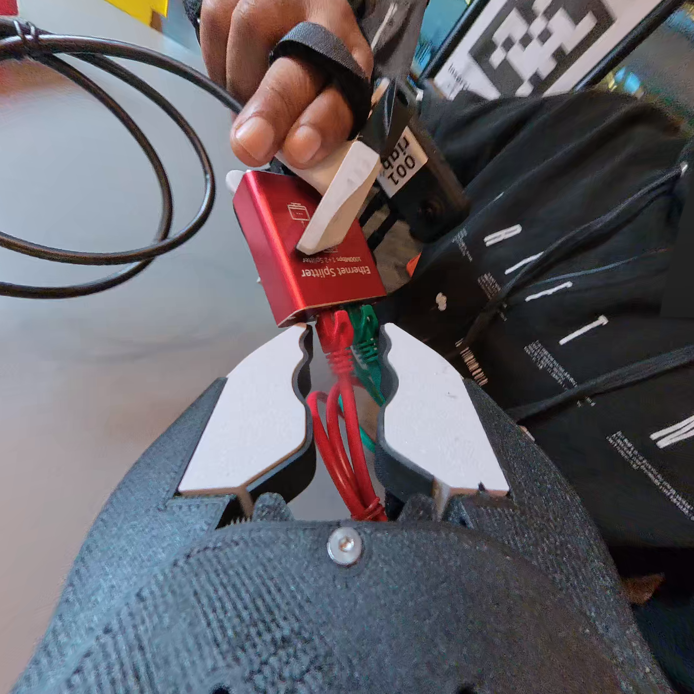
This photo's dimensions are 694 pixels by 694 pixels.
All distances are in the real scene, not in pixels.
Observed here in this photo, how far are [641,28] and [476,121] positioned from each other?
37.1 cm

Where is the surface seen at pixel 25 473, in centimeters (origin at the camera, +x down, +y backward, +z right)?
(5.9, -13.7, -15.1)

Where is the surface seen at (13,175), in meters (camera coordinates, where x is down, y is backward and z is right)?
(-0.119, -0.202, -0.232)

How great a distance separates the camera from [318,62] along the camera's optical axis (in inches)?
4.52

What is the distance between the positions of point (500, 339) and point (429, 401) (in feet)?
0.71

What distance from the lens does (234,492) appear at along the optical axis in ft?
0.20

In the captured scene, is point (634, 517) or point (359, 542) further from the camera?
point (634, 517)

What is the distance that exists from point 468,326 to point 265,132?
0.24 meters

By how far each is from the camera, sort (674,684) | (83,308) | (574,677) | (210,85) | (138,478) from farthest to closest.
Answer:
(674,684), (83,308), (210,85), (138,478), (574,677)

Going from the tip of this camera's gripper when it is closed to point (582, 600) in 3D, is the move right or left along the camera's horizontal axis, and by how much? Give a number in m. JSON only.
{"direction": "right", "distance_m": 0.038}

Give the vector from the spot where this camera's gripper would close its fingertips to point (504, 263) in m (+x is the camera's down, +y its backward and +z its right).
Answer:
(-0.070, -0.132, 0.150)

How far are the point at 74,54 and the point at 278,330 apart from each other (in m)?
0.19

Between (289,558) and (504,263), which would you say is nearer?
(289,558)

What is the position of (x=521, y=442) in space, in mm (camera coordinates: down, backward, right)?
(24, -73, 44)

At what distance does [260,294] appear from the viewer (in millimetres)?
274

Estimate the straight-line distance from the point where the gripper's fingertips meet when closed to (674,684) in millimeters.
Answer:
347

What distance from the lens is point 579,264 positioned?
249 millimetres

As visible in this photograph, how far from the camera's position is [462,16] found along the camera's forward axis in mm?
508

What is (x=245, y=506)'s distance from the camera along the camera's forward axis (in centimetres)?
6.4

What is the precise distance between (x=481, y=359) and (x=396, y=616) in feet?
0.86

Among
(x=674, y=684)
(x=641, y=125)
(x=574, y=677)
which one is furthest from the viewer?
(x=641, y=125)

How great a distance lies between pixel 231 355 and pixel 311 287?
0.13 meters

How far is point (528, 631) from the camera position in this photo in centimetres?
4.1

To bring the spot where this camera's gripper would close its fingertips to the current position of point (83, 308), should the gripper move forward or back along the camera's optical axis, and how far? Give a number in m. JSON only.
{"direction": "forward", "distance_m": 0.041}

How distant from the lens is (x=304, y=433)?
7.5 centimetres

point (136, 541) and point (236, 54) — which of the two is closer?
point (136, 541)

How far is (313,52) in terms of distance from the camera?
0.11m
